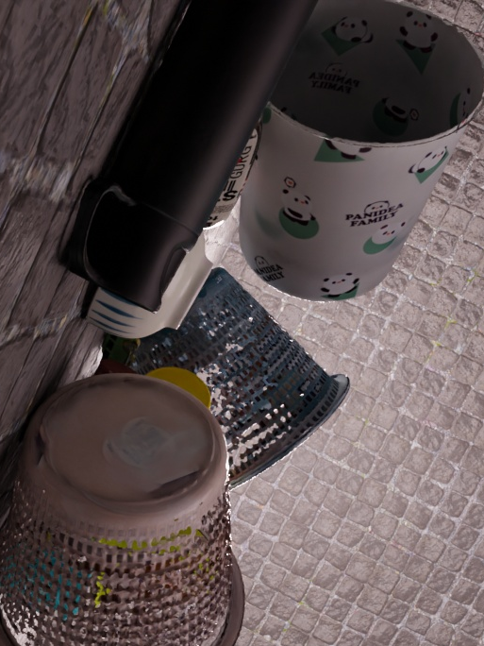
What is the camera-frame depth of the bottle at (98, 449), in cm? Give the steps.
Edges: (88, 377), (88, 543)
Real span across the view ≈ 16.3 cm
Span in pixels = 543 − 377 = 166 px
Focal length ≈ 870 px
Distance = focal length × real span / span in pixels = 870 × 16.3 / 166 = 85.4 cm
